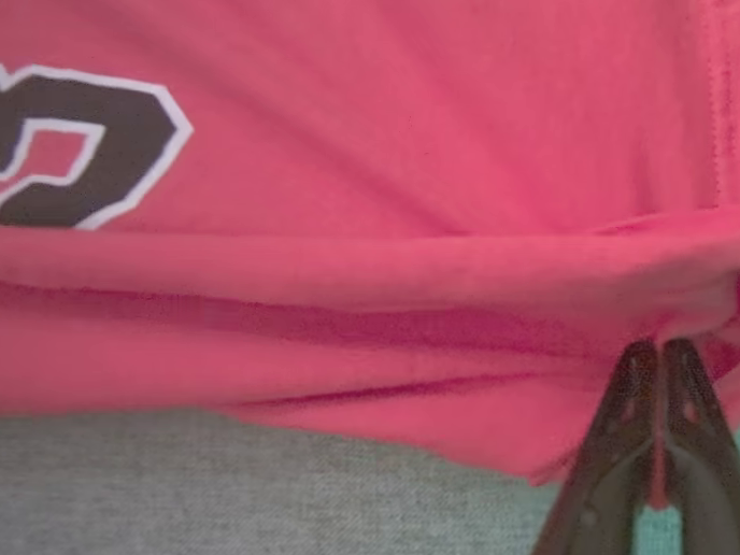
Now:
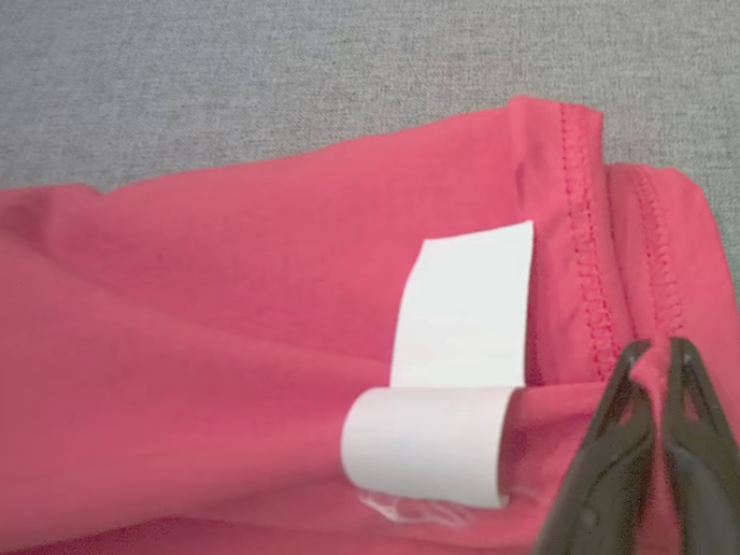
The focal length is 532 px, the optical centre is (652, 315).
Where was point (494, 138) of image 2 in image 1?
out of view
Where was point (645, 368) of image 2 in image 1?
moved
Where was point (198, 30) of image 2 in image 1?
out of view
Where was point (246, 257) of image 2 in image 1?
out of view
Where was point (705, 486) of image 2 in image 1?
on the gripper
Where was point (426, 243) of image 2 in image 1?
out of view
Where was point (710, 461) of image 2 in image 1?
on the gripper
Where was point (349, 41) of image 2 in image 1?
out of view
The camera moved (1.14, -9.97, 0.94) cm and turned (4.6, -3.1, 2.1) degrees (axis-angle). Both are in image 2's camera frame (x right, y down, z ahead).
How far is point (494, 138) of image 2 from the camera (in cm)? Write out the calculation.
Match in image 1: out of view, so can't triangulate
Depth ≈ 12.4 cm
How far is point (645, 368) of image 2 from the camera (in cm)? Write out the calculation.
Match in image 1: it moved, so can't triangulate
Depth ≈ 9.0 cm
